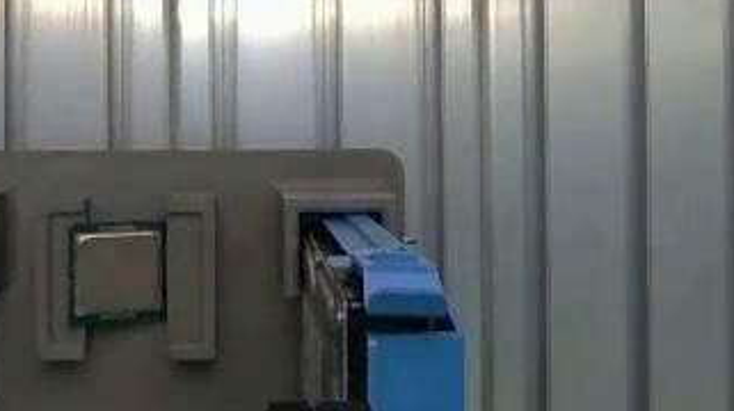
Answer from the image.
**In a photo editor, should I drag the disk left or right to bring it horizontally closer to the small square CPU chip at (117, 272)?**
left

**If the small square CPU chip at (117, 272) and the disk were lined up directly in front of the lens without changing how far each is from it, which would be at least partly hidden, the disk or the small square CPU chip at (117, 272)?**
the small square CPU chip

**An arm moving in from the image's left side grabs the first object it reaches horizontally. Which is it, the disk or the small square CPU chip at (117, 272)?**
the small square CPU chip

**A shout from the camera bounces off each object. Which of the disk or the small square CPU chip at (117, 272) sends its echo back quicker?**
the disk

